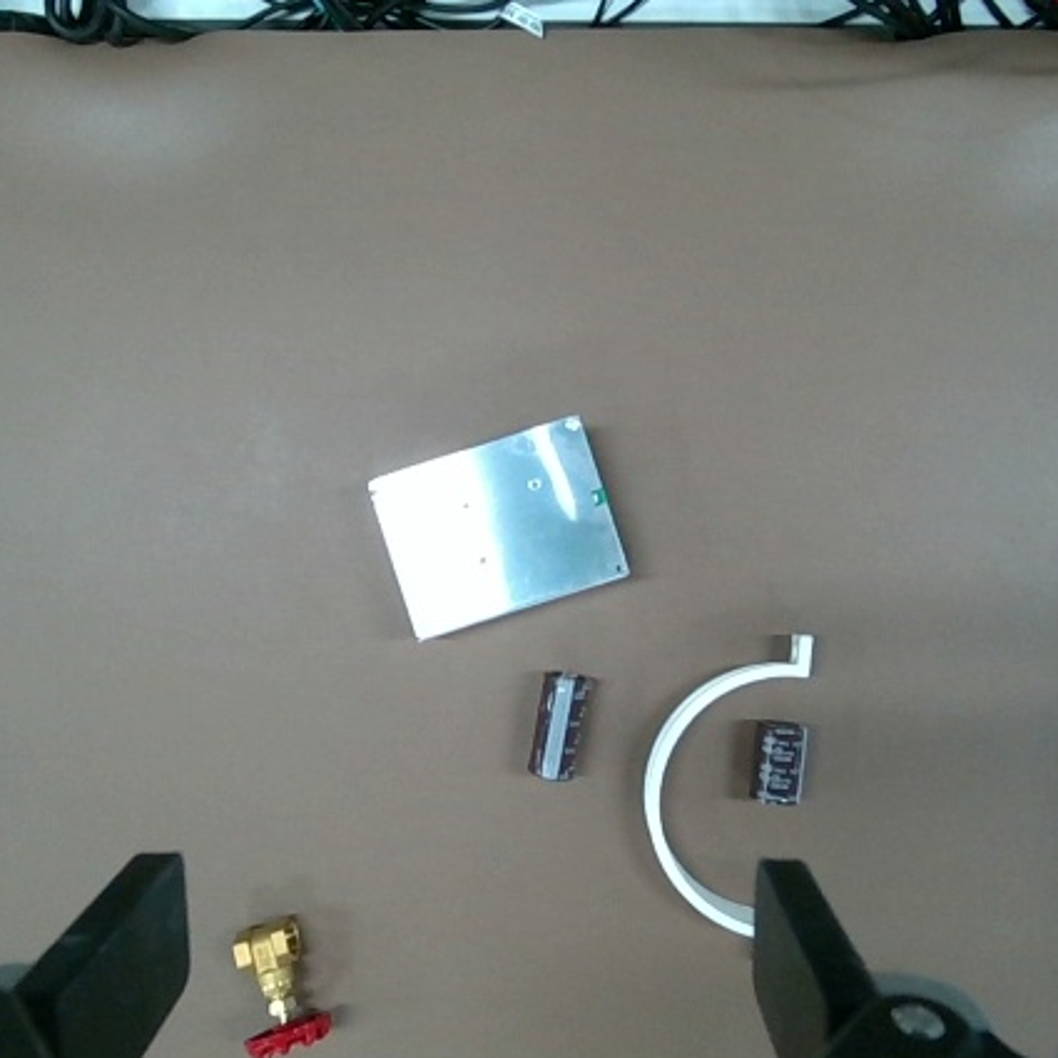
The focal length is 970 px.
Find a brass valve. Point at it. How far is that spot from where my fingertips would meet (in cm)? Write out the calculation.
Where the fingertips would meet: at (470, 910), depth ≈ 16.4 cm
Brass valve: at (277, 979), depth ≈ 58.5 cm
Ahead = object depth − fingertip depth = 58.5 − 16.4 = 42.1 cm
Right of the fingertips ≈ -14.4 cm
Down from the fingertips ≈ 20.2 cm
Straight-line distance = √(ahead² + right² + down²) = √(42.1² + (-14.4)² + 20.2²) = 48.9 cm
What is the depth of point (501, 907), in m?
0.603
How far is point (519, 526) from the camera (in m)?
0.564
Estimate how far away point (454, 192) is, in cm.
60.6
